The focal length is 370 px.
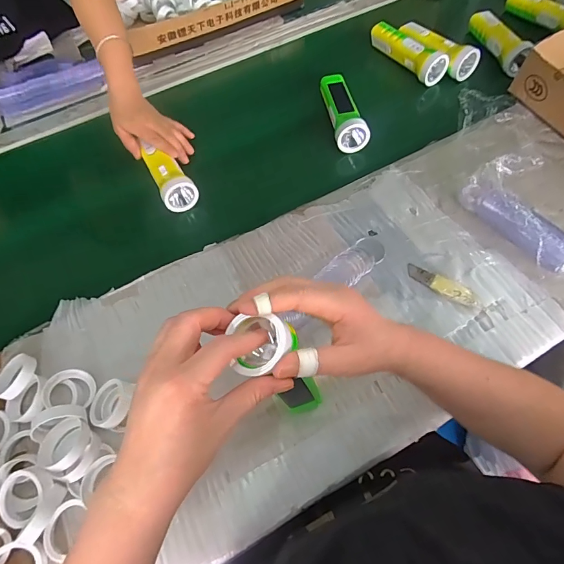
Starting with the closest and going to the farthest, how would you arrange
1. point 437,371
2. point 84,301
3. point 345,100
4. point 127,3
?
point 437,371
point 84,301
point 345,100
point 127,3

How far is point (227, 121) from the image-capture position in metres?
0.704

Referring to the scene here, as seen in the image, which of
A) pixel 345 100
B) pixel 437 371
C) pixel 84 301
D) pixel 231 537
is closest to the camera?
pixel 437 371

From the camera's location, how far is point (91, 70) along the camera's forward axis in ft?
2.114

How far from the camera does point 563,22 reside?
0.591 m

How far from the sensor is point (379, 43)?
2.144ft

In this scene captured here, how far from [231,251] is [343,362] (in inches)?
10.89

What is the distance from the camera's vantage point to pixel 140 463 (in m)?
0.233

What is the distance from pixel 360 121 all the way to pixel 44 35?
2.040 ft

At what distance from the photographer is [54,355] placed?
46.0cm

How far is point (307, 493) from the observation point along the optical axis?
0.381 m

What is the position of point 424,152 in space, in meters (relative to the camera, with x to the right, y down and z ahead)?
(0.219, -0.198, 0.570)

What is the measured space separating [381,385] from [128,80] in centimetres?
56.4

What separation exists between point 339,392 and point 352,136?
382mm

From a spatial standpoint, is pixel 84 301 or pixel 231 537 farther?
pixel 84 301

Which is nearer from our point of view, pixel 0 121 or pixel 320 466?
pixel 320 466

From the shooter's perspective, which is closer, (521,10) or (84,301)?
(84,301)

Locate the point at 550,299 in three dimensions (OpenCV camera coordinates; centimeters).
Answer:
(33.2, 2.1, 45.8)

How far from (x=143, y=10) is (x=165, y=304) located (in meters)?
0.599

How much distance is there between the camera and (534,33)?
2.087ft

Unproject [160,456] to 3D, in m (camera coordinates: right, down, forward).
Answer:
(-0.075, 0.107, 0.228)

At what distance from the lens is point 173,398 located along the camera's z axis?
0.232 meters

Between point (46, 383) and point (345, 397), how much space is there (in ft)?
1.106
